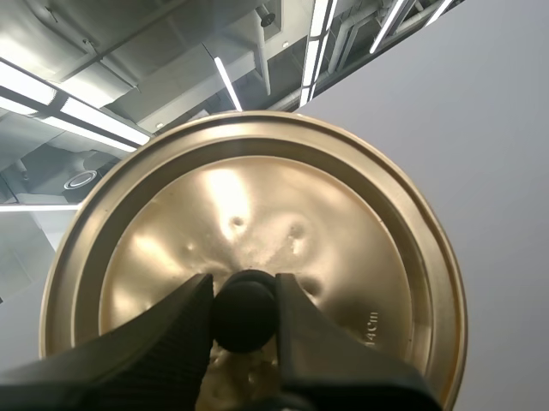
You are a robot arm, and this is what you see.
Operator: Checking: how far is the point at (211, 32) from my camera right now?
Robot: Looks like 2.24m.
Operator: Can you measure the point at (185, 85) to the point at (279, 55)?
Robot: Roughly 1.09m.
Operator: What's nearer the camera in this picture, the point at (467, 396) or the point at (185, 85)?
Robot: The point at (467, 396), it seems.
Operator: the depth at the point at (42, 98)?
Robot: Estimated at 1.11m.
Operator: Give me the depth of the point at (145, 62).
Robot: Looks like 2.21m.
